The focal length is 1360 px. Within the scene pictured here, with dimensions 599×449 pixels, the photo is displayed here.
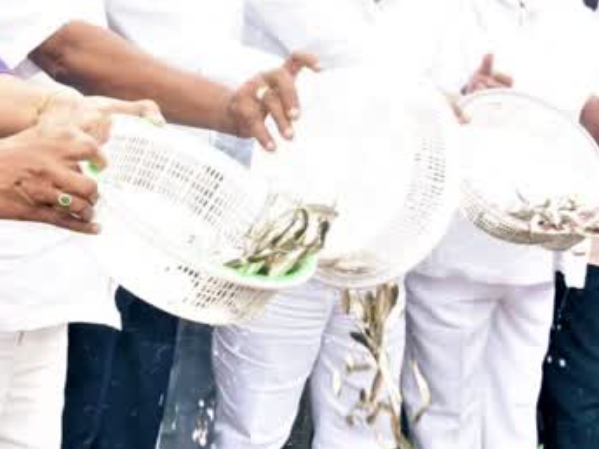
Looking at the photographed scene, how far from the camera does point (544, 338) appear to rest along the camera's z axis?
13.8ft

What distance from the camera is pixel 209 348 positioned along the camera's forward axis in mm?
4240

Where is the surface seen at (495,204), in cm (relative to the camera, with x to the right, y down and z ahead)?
(47, -5, 331)

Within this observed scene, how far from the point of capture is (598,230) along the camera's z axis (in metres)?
3.37

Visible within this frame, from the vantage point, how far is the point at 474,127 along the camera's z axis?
3449mm

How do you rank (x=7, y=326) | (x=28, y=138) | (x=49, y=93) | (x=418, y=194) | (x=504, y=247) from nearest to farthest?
(x=28, y=138)
(x=49, y=93)
(x=7, y=326)
(x=418, y=194)
(x=504, y=247)

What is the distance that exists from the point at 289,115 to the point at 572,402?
2132 mm

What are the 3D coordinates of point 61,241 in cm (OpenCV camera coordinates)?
(-45, 3, 258)

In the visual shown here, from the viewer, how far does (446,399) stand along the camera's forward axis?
4.05 meters

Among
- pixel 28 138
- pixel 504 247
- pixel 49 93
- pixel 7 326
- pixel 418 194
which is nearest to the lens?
pixel 28 138

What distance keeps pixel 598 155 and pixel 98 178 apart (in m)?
2.03

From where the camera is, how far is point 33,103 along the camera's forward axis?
6.33 ft

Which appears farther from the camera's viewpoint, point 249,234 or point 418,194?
point 418,194

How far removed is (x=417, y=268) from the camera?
3923 mm

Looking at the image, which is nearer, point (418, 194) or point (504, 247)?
point (418, 194)

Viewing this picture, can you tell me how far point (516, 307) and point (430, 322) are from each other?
11.6 inches

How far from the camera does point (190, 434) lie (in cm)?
439

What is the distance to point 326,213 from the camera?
91.9 inches

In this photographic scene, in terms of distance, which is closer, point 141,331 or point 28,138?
point 28,138

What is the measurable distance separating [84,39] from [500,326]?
2044mm

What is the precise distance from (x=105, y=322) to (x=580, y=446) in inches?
88.9

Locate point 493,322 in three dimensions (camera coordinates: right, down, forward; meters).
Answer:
(0.58, 0.29, 4.21)

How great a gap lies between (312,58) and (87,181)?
1.27m
